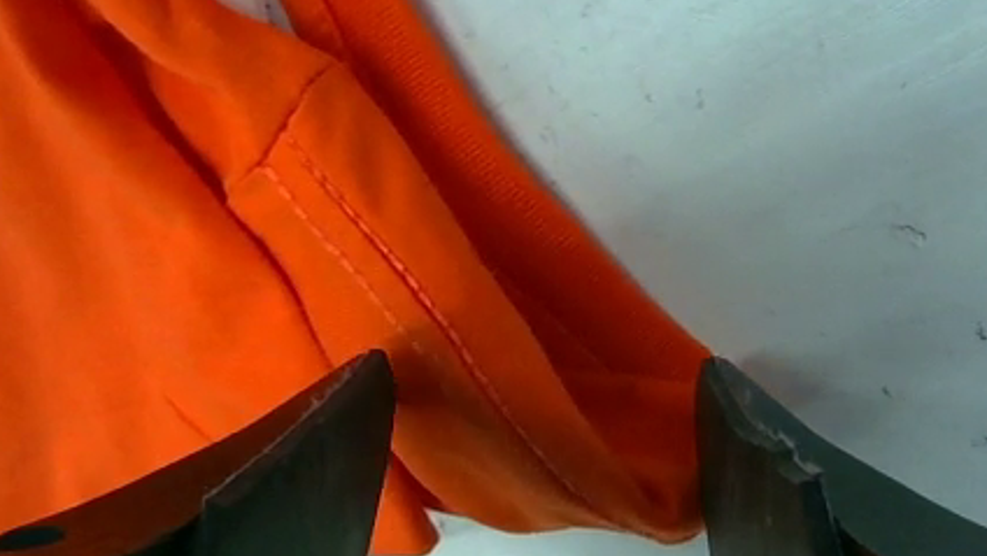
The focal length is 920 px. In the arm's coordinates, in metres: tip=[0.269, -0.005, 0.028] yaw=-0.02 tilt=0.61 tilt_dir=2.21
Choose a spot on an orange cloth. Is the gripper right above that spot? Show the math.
Orange cloth: at (131, 208)
Where the gripper would land: (543, 378)
Error right in the image ≈ -0.078 m
Error up in the image ≈ 0.021 m
Image right, in the arm's axes = (cos(yaw), sin(yaw)) = (cos(-0.02), sin(-0.02)) = (1.000, -0.020)
Image up, in the arm's axes = (-sin(yaw), cos(yaw)) = (0.020, 1.000)
Move = error right × image right + error up × image up = -0.078 × (1.000, -0.020) + 0.021 × (0.020, 1.000) = (-0.078, 0.023) m
New position = tip + move = (0.269, -0.005) + (-0.078, 0.023) = (0.191, 0.018) m
Distance to move = √((-0.078)² + 0.023²) = 0.081 m
Lined up (within 0.02 m)? 0.081 ≥ 0.02, so no
